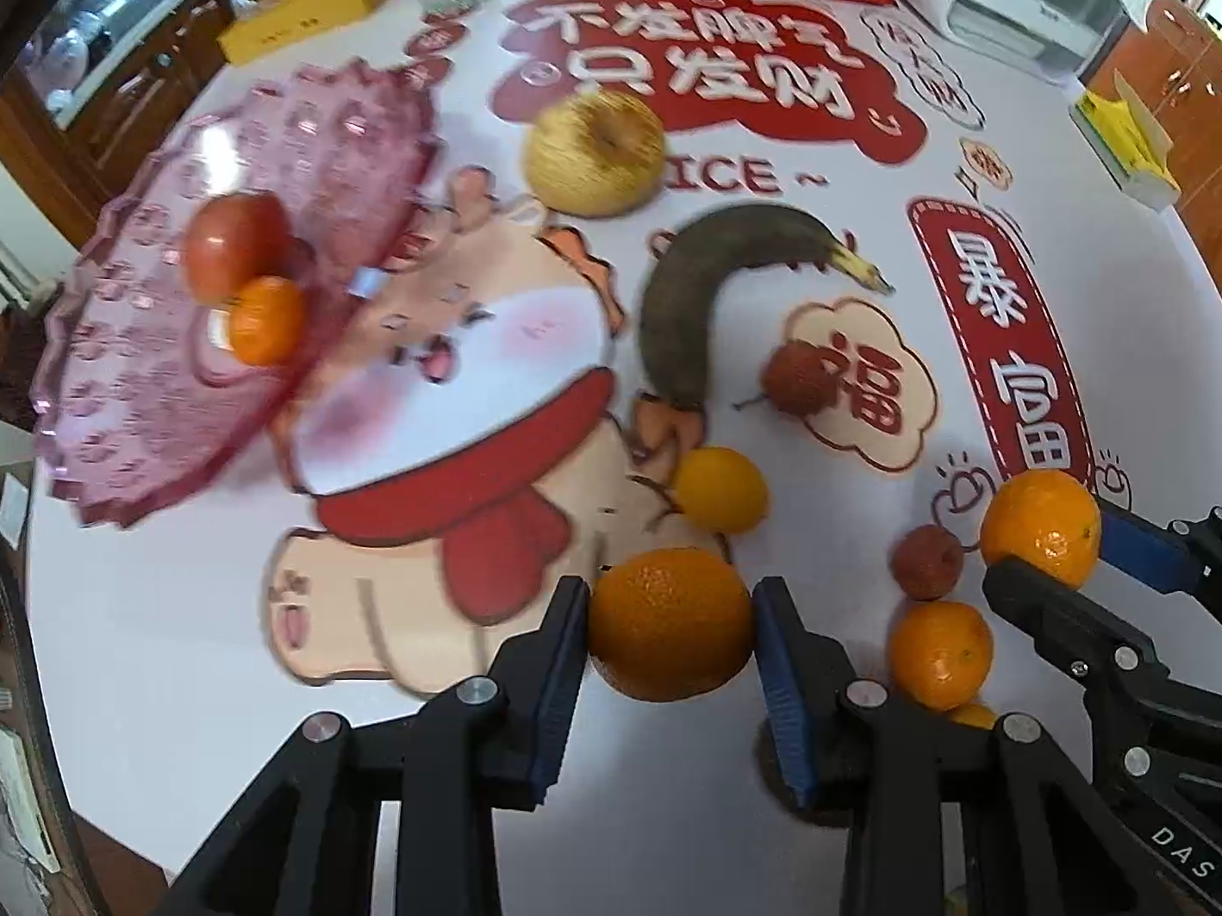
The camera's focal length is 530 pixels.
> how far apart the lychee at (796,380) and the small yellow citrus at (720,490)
It comes to 2.3 inches.
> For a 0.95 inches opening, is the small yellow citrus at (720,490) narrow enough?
Nope.
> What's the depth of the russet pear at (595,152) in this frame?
That's 8.3 inches.
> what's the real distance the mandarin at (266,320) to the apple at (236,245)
It's about 1.9 inches.
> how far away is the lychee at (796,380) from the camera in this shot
It's 8.2 inches away.
